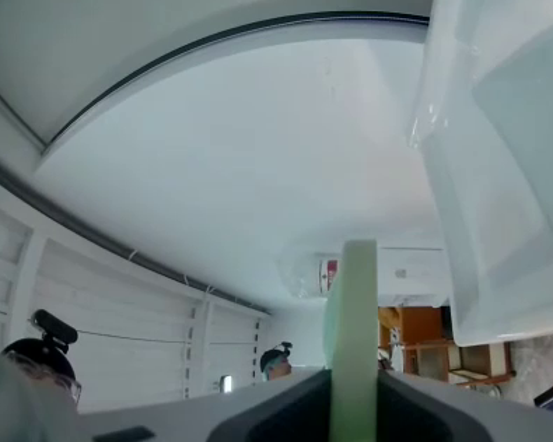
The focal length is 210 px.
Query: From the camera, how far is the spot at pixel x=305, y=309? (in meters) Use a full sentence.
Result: The camera is separated from the spot at pixel x=305, y=309 by 3.679 m.
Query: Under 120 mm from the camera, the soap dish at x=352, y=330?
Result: Yep.
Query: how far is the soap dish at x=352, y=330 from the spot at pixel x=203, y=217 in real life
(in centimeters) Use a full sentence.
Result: The estimated distance from the soap dish at x=352, y=330 to the spot at pixel x=203, y=217 is 111.3 cm.
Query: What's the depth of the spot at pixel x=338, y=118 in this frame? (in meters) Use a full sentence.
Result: The distance from the camera to the spot at pixel x=338, y=118 is 0.520 m.
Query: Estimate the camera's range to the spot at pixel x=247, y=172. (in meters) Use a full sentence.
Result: The spot at pixel x=247, y=172 sits 0.780 m from the camera.
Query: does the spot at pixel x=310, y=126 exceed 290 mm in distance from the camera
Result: Yep.
